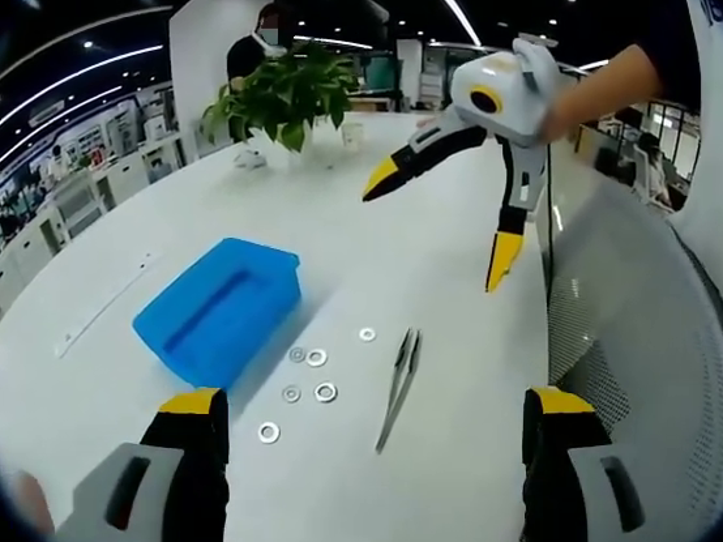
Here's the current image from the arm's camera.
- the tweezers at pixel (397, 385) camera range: 21.8cm
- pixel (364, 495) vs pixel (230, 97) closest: pixel (364, 495)
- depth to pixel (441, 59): 477.2cm
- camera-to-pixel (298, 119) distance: 54.8cm
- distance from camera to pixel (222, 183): 65.3cm
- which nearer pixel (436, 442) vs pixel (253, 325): pixel (436, 442)
